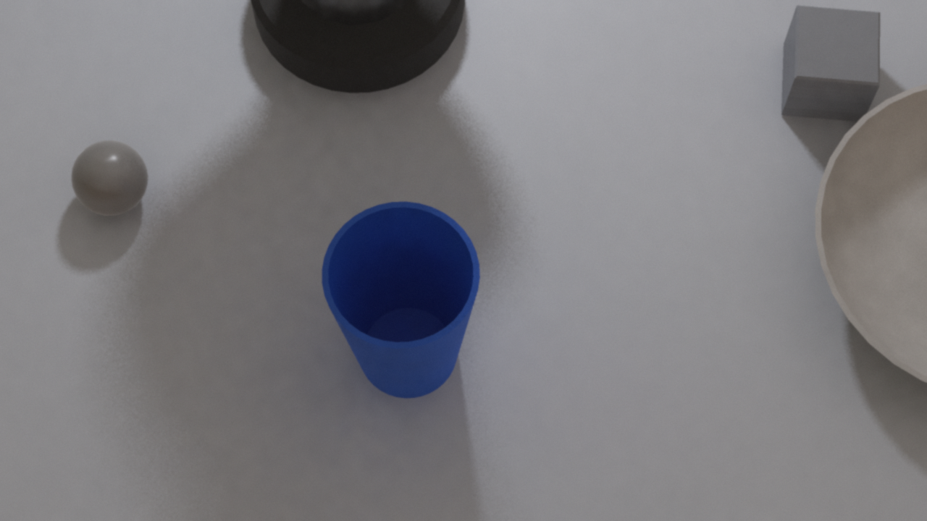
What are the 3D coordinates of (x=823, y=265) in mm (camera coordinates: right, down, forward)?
(181, 2, 879)

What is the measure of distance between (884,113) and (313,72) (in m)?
0.304

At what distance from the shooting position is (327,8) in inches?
36.54

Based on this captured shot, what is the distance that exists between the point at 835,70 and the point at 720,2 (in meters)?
0.095

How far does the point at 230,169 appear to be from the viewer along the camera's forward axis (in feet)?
3.100

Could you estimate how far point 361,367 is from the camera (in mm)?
888

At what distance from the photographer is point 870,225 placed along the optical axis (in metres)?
0.922

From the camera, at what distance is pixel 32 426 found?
890 mm

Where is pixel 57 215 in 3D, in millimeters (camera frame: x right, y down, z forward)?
(-217, -24, 935)

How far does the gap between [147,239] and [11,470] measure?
0.460ft

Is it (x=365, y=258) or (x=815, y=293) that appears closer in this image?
(x=365, y=258)

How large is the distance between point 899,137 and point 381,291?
0.944ft

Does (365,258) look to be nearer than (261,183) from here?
Yes

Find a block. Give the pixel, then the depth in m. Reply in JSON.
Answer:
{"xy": [831, 63], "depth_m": 0.918}

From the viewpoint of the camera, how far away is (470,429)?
88.9 centimetres

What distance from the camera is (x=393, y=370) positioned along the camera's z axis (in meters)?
0.837

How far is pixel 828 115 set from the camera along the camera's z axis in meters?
0.950
